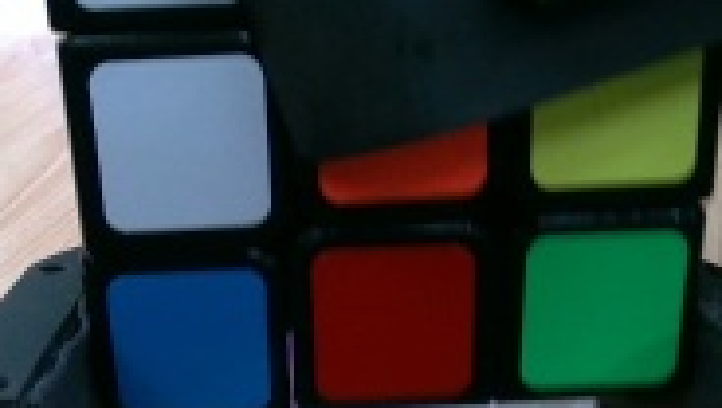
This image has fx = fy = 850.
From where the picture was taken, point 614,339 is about 9 centimeters away.
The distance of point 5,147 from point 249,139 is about 24 centimeters.
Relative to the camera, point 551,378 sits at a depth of 10 centimeters.
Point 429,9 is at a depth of 6 centimeters.
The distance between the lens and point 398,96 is 6 centimeters.
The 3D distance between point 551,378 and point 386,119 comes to 5 centimeters.
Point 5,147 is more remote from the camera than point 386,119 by 23 centimeters.
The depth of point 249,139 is 9 centimeters.
